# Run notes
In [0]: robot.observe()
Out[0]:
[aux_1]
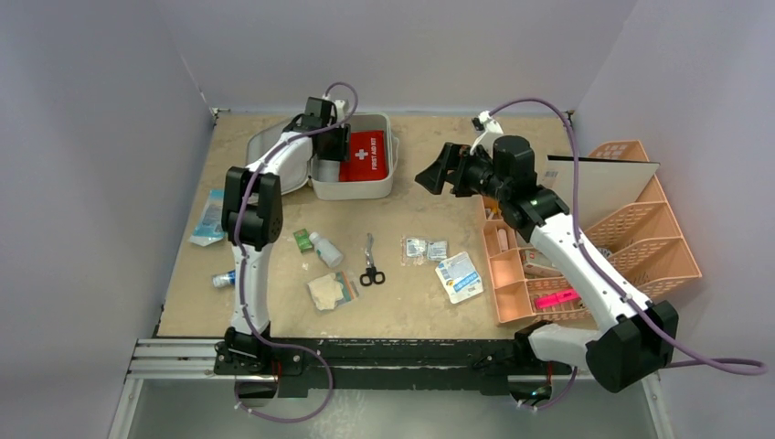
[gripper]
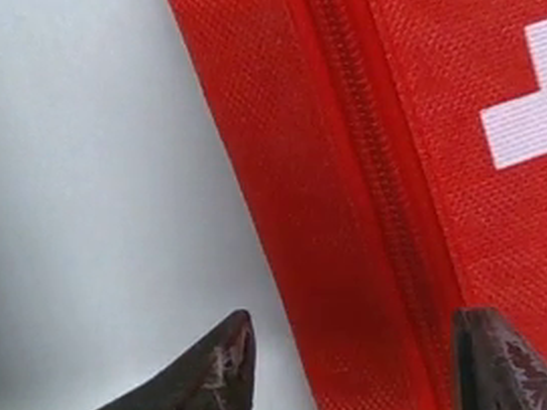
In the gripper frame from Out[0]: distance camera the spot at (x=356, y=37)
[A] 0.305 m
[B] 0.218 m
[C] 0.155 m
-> C
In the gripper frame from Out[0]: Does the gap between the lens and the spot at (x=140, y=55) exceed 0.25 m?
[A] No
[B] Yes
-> A
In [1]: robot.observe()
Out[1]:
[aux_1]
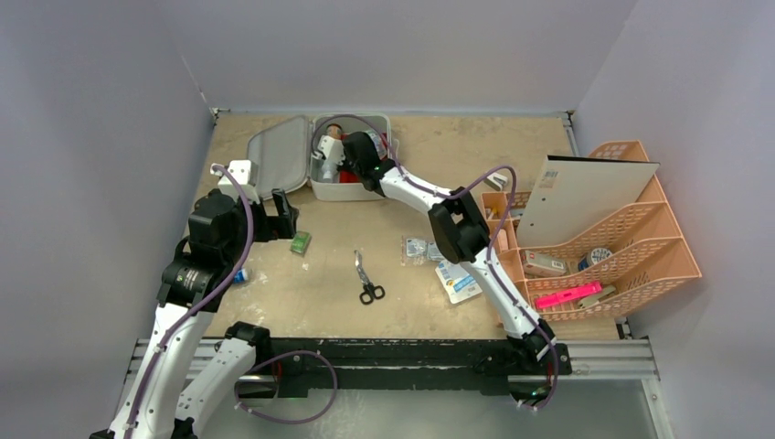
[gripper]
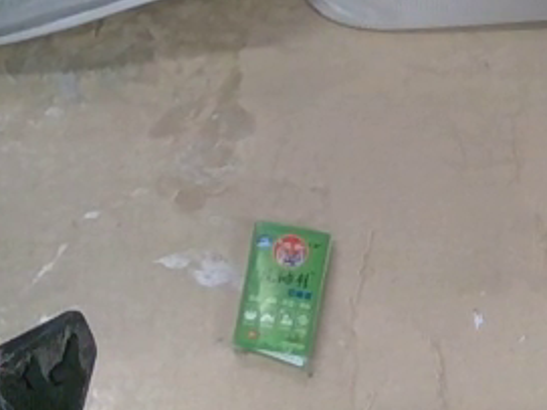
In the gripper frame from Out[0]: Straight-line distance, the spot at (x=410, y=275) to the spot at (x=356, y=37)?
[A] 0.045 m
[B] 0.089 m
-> A
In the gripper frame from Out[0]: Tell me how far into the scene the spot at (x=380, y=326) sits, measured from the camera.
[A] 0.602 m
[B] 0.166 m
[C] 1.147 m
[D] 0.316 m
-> B
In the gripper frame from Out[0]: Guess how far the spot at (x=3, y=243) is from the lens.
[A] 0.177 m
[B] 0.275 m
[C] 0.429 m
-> A
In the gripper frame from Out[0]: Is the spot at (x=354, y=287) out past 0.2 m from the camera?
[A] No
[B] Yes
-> A
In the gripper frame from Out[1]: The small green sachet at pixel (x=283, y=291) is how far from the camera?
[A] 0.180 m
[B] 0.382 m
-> B
